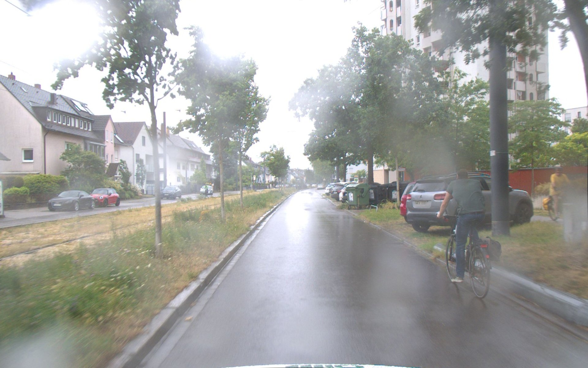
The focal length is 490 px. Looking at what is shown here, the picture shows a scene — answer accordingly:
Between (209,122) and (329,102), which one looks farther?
(329,102)

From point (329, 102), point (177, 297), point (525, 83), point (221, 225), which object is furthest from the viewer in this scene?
point (329, 102)

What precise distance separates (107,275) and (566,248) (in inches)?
272

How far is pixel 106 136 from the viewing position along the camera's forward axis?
198 ft

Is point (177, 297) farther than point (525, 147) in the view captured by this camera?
No

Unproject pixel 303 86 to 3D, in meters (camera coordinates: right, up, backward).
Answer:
(0.34, 5.85, -31.99)

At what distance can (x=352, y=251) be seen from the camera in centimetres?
1122

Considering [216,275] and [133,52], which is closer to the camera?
[216,275]

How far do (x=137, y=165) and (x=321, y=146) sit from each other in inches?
993

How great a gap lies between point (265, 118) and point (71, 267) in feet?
49.9

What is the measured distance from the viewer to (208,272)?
797 cm

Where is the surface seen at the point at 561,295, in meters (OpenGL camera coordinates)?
(3.15, -1.31, -5.93)

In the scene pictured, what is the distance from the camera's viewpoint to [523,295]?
5786 millimetres

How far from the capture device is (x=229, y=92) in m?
16.0

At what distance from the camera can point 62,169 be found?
50.7 m

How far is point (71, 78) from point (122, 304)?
15.7 feet

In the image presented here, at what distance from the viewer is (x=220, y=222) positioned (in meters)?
15.4

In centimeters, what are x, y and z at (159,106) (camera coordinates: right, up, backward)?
(-250, 128, -888)

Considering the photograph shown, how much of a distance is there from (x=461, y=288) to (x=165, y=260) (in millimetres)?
4849

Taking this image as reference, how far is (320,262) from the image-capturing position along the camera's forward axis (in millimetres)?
9613

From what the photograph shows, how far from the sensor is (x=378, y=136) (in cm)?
2317

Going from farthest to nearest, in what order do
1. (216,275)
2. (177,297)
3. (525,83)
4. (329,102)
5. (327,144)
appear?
(327,144)
(329,102)
(525,83)
(216,275)
(177,297)

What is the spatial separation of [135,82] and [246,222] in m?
9.04
